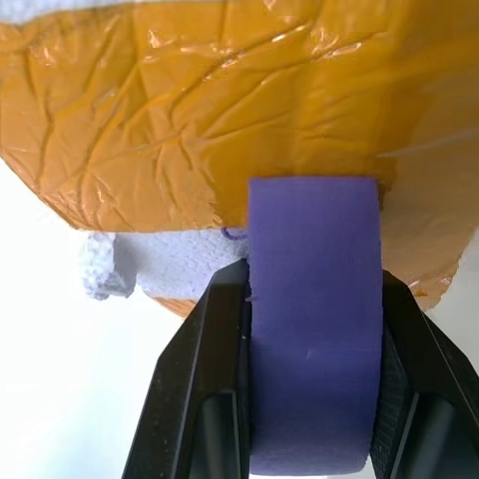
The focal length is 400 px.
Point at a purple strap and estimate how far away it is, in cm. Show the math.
Location: (314, 232)
Endpoints: (252, 326), (381, 325)
Size in pixels = √((381 - 252)² + (326 - 325)²) = 129 px
Actual size ≈ 2.2 cm
Distance from the camera = focal length · actual size / size in pixels = 400 · 2.2 / 129 = 6.8 cm
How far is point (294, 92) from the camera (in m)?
0.062
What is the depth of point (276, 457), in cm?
7.3
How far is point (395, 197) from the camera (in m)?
0.077
